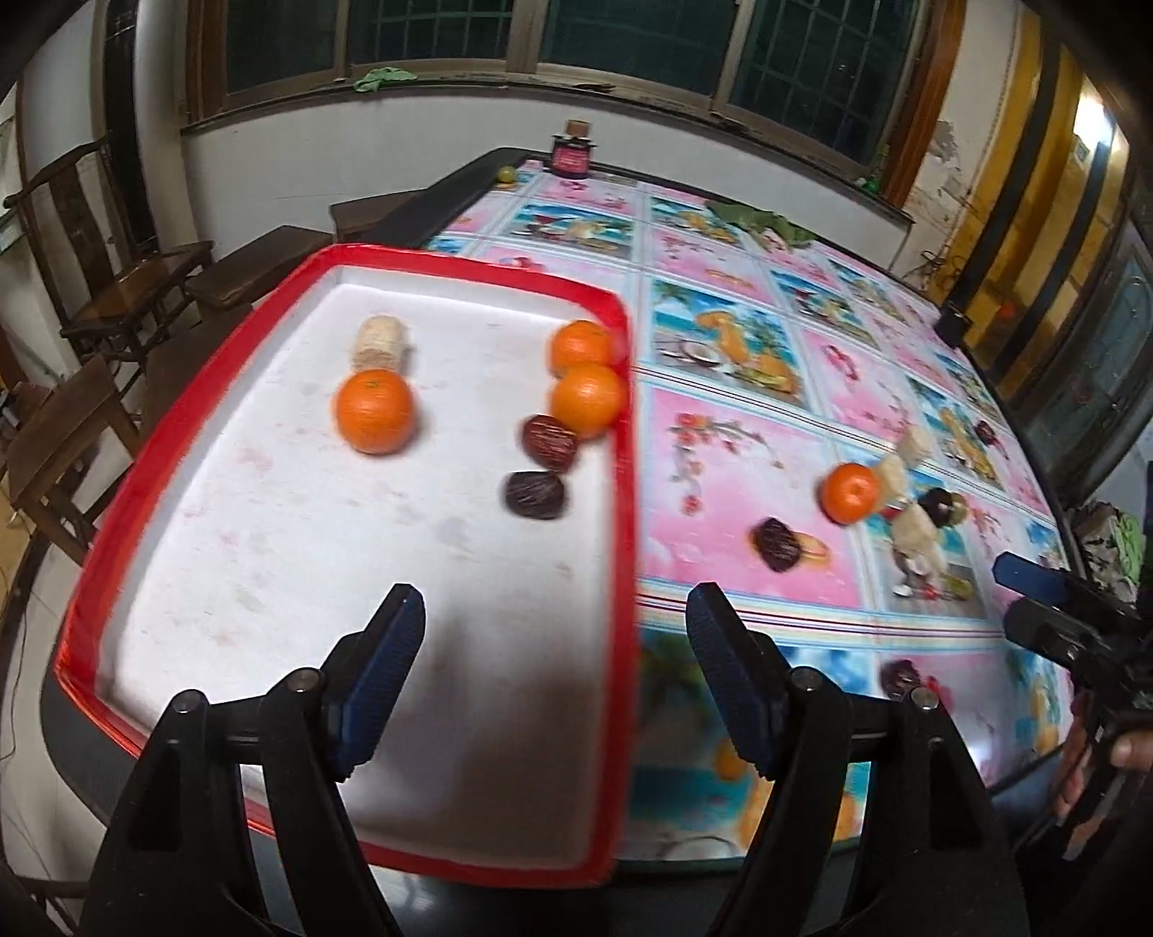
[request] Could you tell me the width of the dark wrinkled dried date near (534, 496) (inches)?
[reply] 1.0 inches.
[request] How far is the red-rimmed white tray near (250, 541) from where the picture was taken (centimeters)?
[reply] 15.0 centimeters.
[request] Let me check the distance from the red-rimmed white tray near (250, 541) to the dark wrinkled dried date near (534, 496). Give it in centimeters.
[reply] 12.1 centimeters.
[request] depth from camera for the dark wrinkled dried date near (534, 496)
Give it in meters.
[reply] 0.178 meters.
